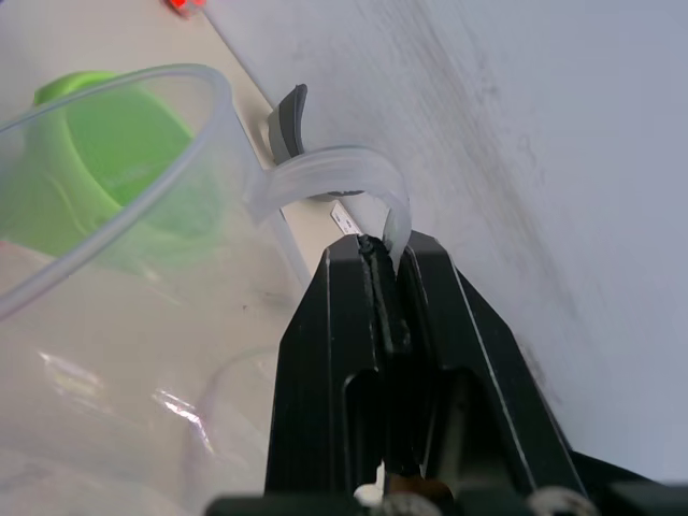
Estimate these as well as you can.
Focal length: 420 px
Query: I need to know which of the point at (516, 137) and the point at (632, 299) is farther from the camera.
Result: the point at (632, 299)
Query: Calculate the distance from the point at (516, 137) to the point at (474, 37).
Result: 137 millimeters
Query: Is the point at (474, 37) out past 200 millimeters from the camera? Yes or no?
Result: yes
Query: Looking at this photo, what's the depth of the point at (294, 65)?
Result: 538 millimeters
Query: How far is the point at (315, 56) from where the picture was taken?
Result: 530 millimeters
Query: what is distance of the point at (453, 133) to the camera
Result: 564 millimeters
